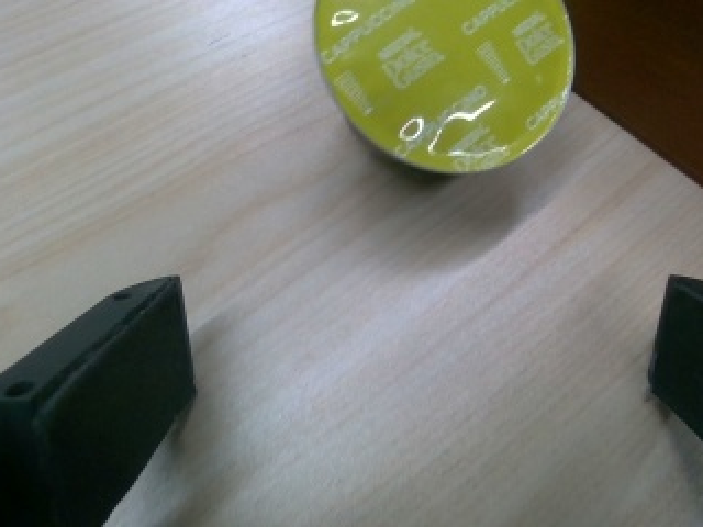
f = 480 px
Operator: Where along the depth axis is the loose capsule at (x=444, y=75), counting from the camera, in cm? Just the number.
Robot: 9.6
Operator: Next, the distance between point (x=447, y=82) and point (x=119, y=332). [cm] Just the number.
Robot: 7.5
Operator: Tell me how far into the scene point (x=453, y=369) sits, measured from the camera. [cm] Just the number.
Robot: 10.2
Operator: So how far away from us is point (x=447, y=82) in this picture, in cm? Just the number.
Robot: 9.6
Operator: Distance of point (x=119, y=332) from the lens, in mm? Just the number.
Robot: 69
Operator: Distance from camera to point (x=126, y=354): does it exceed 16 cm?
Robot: No
